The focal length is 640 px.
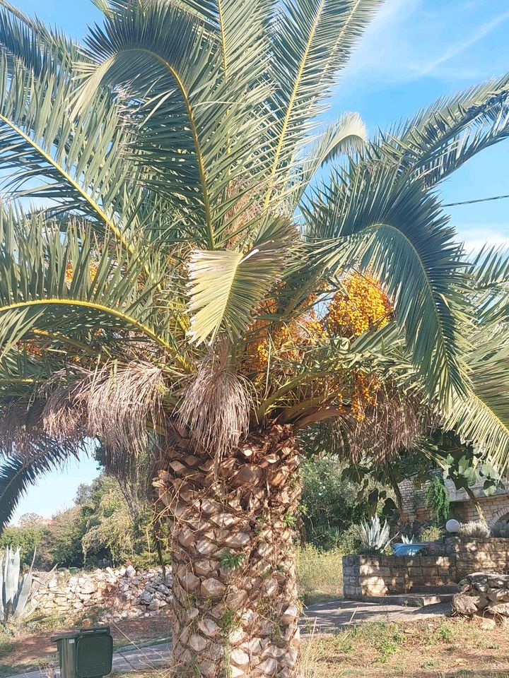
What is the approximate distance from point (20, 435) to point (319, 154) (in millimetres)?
4660

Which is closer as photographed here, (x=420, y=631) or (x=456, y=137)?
(x=456, y=137)

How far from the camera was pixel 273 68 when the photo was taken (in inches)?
247

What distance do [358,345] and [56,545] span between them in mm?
21511

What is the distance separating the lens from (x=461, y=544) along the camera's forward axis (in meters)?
13.5

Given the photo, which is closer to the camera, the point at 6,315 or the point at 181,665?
the point at 6,315

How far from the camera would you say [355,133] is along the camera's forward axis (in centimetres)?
806

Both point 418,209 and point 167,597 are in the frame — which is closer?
point 418,209

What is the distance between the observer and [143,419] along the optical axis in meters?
5.18

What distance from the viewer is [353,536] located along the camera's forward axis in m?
19.4

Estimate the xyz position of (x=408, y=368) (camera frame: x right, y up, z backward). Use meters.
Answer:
(1.30, -0.25, -5.43)

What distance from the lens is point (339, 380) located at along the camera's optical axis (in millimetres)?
5668

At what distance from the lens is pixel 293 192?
6625 mm

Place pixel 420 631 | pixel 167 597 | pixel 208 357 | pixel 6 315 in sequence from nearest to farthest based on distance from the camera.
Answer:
pixel 6 315, pixel 208 357, pixel 420 631, pixel 167 597

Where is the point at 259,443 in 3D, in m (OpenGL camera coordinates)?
(0.05, -0.97, -5.98)

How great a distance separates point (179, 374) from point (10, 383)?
66.3 inches

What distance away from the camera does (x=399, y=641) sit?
29.1 ft

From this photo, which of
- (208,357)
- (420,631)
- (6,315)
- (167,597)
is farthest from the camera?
(167,597)

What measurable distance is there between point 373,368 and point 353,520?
11.7 m

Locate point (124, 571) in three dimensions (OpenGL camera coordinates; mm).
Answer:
(-3432, -6130, -16953)

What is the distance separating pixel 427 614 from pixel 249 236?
7.96 m

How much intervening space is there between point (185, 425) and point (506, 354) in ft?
9.12

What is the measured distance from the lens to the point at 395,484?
10164 millimetres
